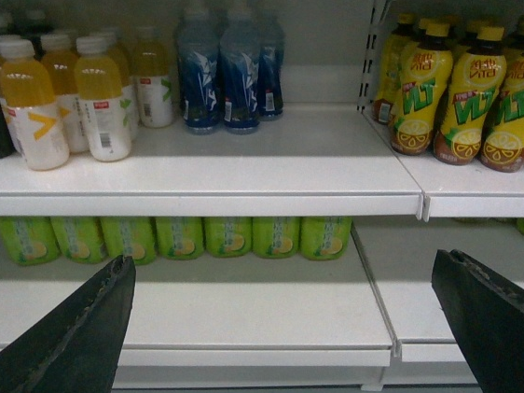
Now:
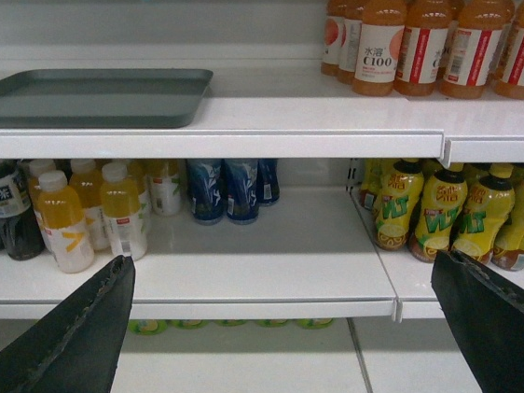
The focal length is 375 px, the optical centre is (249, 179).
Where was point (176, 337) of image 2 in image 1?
[167, 268]
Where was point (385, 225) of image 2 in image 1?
[406, 121]
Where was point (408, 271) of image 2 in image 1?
[433, 173]
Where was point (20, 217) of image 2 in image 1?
out of view
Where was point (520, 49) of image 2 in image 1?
out of view
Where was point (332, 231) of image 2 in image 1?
[343, 139]
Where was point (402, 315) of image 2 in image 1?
[429, 214]
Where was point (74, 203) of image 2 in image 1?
[43, 81]
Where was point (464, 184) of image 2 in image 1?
[503, 58]
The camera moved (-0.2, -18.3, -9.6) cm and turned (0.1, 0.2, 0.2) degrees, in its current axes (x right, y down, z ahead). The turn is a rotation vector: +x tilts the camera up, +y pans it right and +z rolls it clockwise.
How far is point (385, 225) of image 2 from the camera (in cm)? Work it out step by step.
Match in image 1: (406, 121)
Lens distortion: small
Corrected for the turn = (406, 121) rotated by (-0.1, -0.2, -0.2) degrees = (404, 121)
Disparity in y = 121 - 225 = -104 px
Pixels from centre = 121 - 179 = -58 px
Depth = (focal length * move down - pixels from centre * move ahead) / disparity = (375 * (-18.3) - (-58) * (-9.6)) / (-104) = (-6862.5 - 556.8) / (-104) = -7419.3 / (-104) = 71.3 cm
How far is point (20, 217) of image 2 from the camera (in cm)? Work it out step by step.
Match in image 1: out of view, so can't triangulate
Depth: about 67.5 cm
